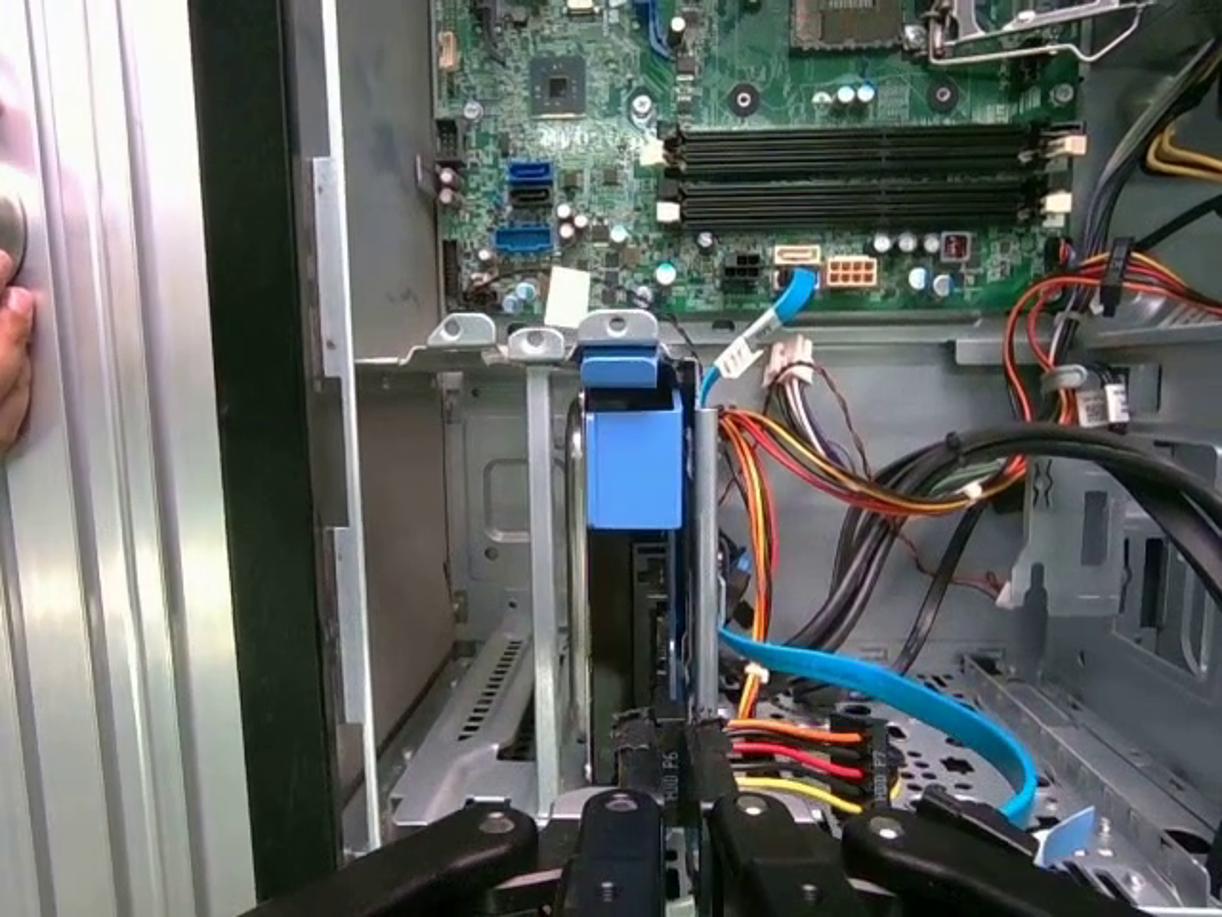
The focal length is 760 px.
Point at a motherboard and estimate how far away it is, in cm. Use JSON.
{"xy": [680, 151], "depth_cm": 28.6}
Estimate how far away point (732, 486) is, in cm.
30.9
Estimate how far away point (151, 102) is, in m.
0.32
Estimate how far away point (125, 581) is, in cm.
34.7
